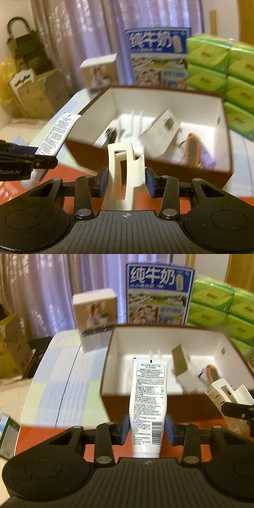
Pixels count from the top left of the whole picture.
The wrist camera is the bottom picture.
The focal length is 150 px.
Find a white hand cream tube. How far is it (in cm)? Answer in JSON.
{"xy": [148, 400], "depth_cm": 16.3}
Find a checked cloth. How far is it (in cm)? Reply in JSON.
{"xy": [62, 382], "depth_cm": 39.5}
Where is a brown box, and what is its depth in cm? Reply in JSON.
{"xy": [188, 408], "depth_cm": 28.6}
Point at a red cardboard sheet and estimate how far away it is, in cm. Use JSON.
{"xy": [35, 436], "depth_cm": 27.8}
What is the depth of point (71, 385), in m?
0.39
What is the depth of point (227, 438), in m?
0.08
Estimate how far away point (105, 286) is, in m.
1.11
